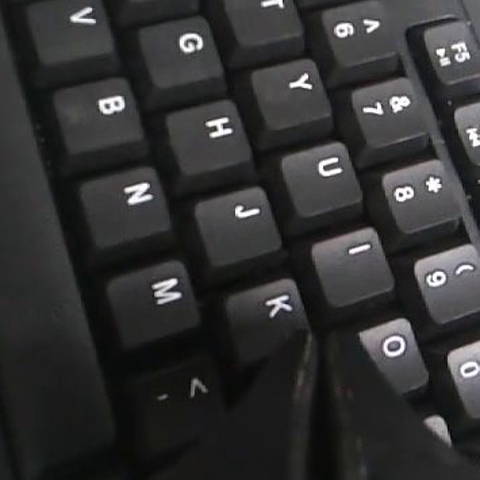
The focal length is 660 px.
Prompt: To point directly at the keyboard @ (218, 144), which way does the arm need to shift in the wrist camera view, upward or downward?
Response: up

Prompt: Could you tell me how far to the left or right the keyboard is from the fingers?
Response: left: 0.8 in

